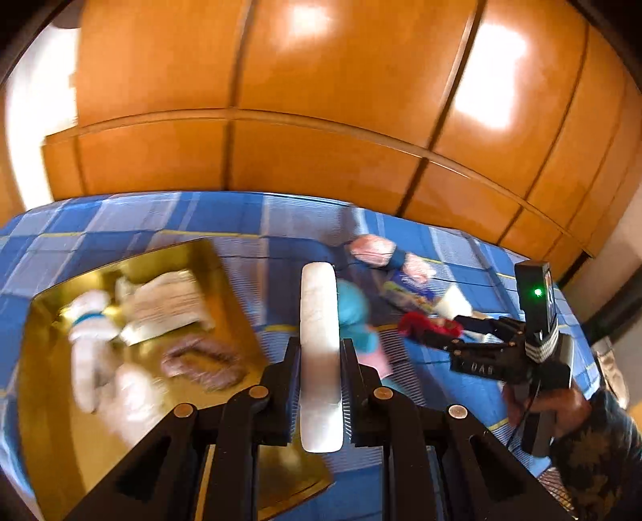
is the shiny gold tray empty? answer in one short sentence no, there are several things lying in it.
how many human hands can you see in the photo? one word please one
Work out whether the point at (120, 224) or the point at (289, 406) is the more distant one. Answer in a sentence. The point at (120, 224) is further.
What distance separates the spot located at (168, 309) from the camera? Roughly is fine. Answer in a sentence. The camera is 21 centimetres from the spot located at (168, 309).
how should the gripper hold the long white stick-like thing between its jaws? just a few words gently, gripped around the middle
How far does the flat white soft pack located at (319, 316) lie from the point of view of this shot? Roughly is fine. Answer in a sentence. That's 13 centimetres.
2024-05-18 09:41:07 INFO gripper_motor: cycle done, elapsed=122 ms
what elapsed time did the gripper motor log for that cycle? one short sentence the log shows 122 ms elapsed.
